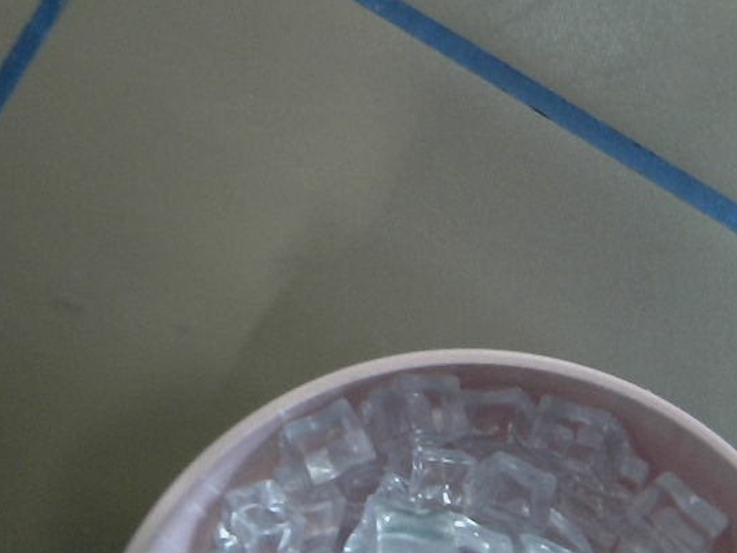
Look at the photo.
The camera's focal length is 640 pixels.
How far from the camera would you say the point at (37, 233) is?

I'd estimate 26.0 centimetres.

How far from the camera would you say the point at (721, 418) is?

I'd estimate 26.0 centimetres.

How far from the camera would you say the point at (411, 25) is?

I'd estimate 25.8 centimetres.

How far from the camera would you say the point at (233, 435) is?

I'd estimate 16.1 centimetres.

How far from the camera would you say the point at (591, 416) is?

I'd estimate 19.8 centimetres.

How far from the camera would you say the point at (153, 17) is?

I'd estimate 25.9 centimetres.

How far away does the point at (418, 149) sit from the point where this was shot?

25.9 centimetres, roughly.

